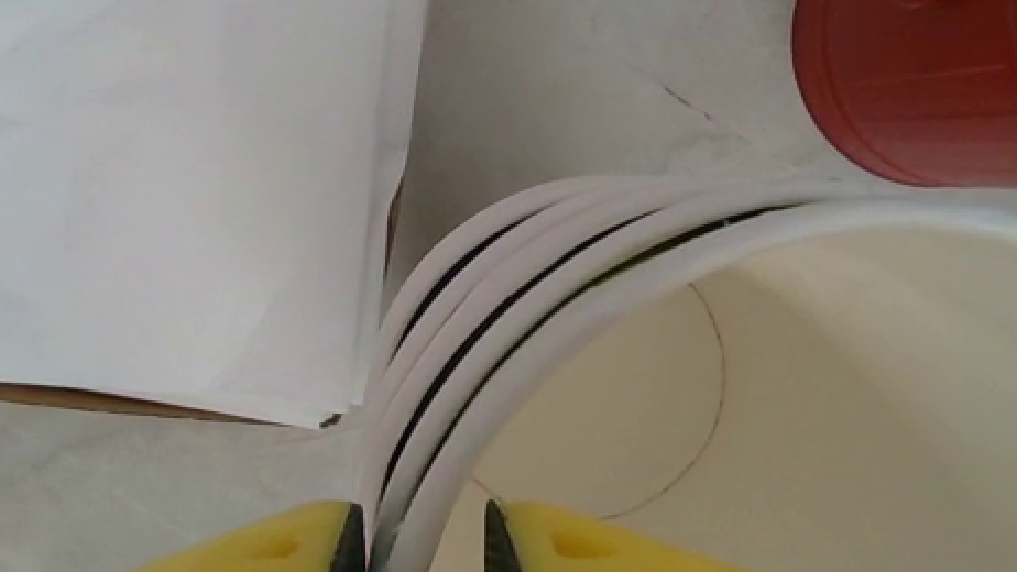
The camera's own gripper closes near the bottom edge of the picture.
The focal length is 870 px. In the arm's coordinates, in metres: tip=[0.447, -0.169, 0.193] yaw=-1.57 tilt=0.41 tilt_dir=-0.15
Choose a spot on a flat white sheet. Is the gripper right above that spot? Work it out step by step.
Flat white sheet: at (58, 18)
Spot straight below the gripper: (426, 545)
Offset right in the picture ~ -0.074 m
Offset up in the picture ~ 0.075 m
Picture right, in the arm's axes = (cos(yaw), sin(yaw)) = (cos(-1.57), sin(-1.57)) = (0.001, -1.000)
Picture up, in the arm's axes = (-sin(yaw), cos(yaw)) = (1.000, 0.001)
Move = offset right * picture right + offset up * picture up = -0.074 * (0.001, -1.000) + 0.075 * (1.000, 0.001) = (0.075, 0.074) m
New position = tip + move = (0.447, -0.169) + (0.075, 0.074) = (0.522, -0.095) m
Distance to move = sqrt(0.075**2 + 0.074**2) = 0.105 m
Lined up (within 0.02 m)? 0.105 >= 0.02, so no
